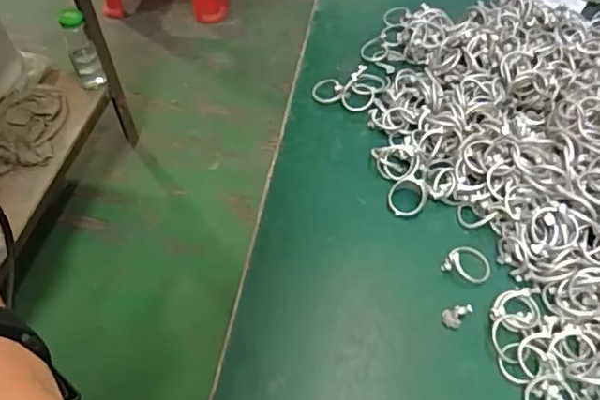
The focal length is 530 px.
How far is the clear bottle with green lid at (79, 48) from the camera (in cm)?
108.5
